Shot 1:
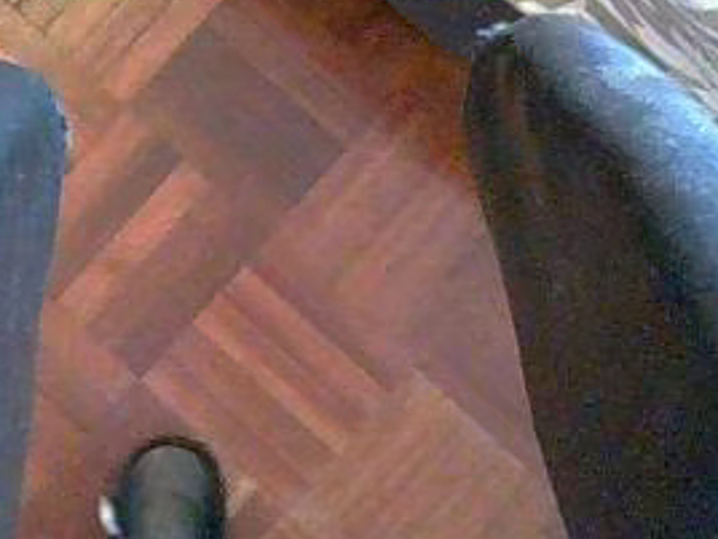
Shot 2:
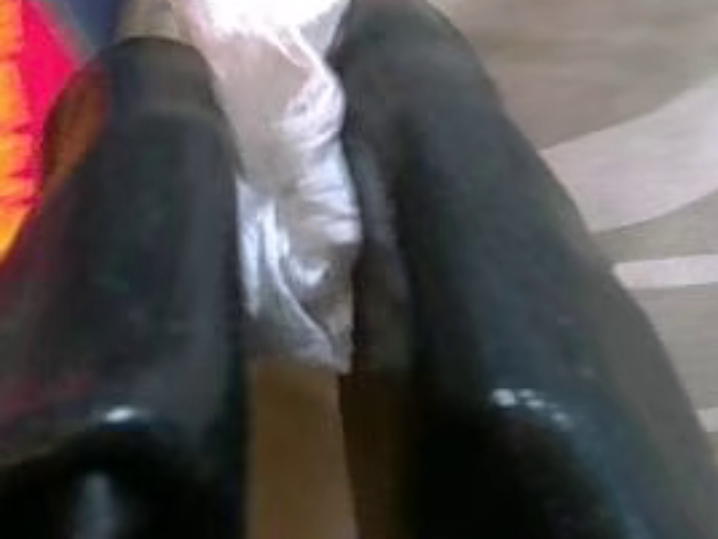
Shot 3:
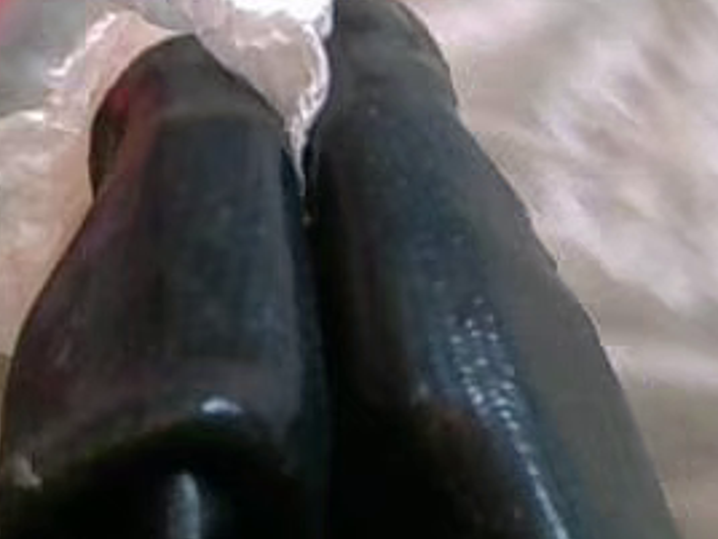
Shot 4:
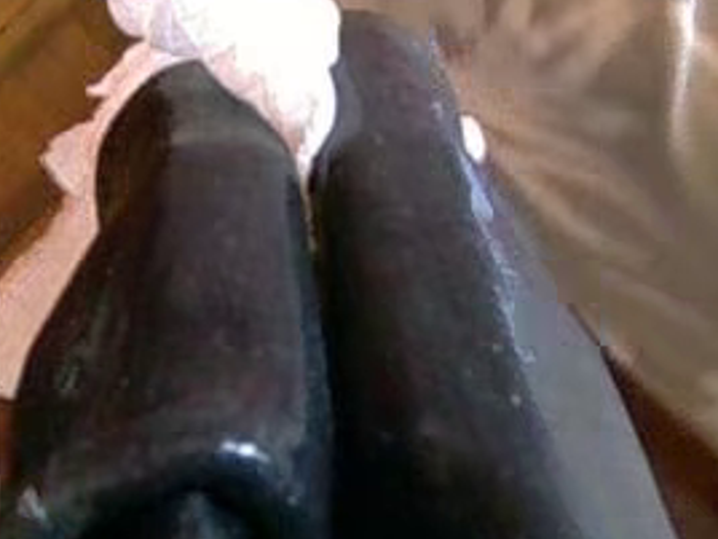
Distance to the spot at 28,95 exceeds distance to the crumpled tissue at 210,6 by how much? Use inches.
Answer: Roughly 22.9 inches
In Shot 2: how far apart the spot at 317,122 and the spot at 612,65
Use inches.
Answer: Roughly 1.6 inches
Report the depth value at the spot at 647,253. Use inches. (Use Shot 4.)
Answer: Roughly 14.2 inches
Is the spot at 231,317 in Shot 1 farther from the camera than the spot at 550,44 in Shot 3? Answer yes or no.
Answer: Yes
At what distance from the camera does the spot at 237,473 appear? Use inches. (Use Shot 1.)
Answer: Roughly 28.0 inches
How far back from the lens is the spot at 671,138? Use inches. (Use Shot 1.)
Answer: Roughly 2.9 inches
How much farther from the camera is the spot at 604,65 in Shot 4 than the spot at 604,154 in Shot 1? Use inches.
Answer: 7.9 inches
